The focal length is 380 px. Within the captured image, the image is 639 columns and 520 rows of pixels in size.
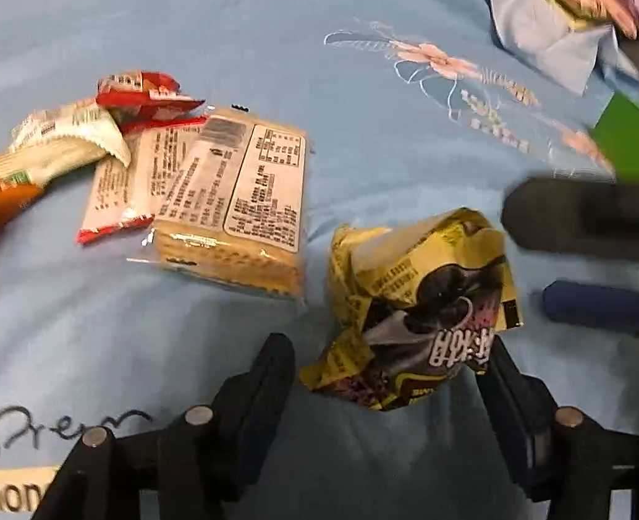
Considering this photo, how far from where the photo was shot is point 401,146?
0.229 m

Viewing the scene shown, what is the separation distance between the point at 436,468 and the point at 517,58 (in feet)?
2.200

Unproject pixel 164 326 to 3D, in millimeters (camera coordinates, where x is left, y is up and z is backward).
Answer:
(56, -23, -126)

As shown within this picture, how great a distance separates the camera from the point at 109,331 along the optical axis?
0.120 metres

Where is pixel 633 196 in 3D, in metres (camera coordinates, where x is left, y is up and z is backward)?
(-0.061, 0.012, -0.055)

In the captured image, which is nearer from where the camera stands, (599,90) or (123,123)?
(123,123)

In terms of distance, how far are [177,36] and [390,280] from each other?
1.157ft

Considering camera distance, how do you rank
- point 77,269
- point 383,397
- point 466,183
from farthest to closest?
1. point 466,183
2. point 77,269
3. point 383,397

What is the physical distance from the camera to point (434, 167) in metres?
0.218

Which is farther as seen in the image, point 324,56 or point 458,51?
point 458,51

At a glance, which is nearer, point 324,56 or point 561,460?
point 561,460

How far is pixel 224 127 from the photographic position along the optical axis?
174 millimetres

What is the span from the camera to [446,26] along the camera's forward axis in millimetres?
514

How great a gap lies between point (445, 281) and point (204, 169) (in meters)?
0.105

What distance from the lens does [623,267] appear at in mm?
182

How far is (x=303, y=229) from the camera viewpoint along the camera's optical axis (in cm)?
14.6

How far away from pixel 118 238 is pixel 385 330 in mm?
122

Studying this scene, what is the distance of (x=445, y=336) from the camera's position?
88 millimetres

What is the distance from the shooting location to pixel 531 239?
0.243ft

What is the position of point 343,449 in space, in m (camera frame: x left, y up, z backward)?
(-0.005, -0.058, -0.106)

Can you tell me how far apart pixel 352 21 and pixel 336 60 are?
0.161m

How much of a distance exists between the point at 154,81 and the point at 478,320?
230mm

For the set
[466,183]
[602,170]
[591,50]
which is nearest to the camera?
[466,183]
